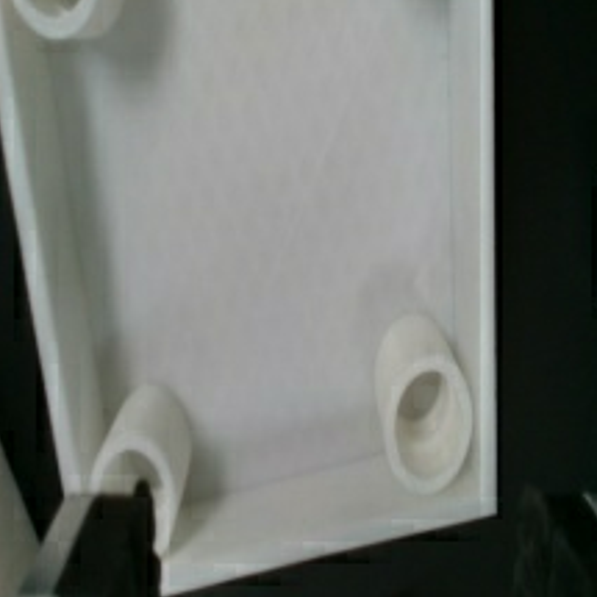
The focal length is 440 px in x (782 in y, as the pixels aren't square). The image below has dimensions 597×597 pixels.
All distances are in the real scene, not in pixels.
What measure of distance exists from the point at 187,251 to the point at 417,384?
0.104 meters

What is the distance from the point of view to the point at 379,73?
0.171 metres

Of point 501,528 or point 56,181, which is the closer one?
point 56,181

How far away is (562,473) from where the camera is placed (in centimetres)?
20.4

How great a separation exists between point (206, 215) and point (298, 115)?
0.143 feet

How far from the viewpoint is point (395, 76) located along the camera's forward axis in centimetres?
17.1

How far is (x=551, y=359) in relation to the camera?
19.4 centimetres

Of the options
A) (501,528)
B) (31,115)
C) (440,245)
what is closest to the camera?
(31,115)

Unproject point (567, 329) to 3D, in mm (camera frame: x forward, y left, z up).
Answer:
(192, -119, -8)

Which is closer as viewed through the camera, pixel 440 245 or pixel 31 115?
pixel 31 115

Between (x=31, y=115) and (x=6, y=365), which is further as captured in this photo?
(x=6, y=365)

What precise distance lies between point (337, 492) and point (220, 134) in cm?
9.8

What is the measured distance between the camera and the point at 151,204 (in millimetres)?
178

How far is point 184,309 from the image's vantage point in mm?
186

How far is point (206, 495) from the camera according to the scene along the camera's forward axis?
20.1cm

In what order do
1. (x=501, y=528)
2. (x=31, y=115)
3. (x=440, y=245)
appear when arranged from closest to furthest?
(x=31, y=115) → (x=440, y=245) → (x=501, y=528)

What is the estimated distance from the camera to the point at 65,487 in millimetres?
166

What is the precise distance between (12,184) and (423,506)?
16.4 centimetres

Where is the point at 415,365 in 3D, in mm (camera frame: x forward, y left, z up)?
(167, -45, -14)

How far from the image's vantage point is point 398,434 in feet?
0.592

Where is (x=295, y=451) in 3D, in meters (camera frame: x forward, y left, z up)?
(0.198, 0.001, -0.039)

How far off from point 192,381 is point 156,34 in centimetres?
8.1

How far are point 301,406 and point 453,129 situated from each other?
0.091 metres
